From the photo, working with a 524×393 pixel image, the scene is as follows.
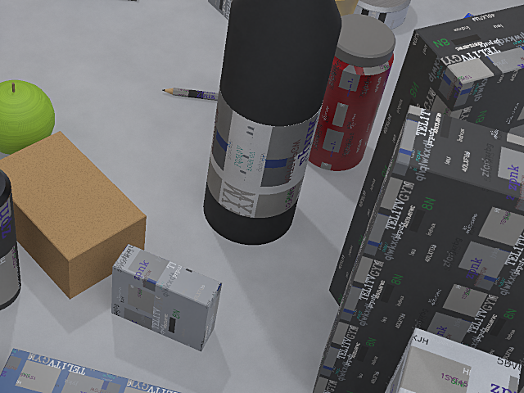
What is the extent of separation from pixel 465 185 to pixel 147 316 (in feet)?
1.086

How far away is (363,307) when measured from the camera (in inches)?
25.07

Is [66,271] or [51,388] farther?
[66,271]

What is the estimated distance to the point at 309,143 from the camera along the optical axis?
2.562 feet

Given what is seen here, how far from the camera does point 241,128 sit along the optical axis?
74.6cm

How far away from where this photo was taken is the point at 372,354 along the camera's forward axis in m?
0.674

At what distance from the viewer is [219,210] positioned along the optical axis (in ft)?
2.727

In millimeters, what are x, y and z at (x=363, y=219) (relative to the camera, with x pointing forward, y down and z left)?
(734, 18, -82)

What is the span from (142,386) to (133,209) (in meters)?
0.164

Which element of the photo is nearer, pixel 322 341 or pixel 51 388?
pixel 51 388

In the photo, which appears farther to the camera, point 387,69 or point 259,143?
point 387,69

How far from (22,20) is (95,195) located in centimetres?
32.6

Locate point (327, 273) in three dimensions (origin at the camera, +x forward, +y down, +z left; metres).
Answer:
(0.840, 0.071, -0.060)

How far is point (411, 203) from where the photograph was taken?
1.813ft

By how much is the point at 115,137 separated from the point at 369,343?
0.379m

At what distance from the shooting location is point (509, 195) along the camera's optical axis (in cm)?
52.7

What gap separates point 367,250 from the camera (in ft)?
1.947
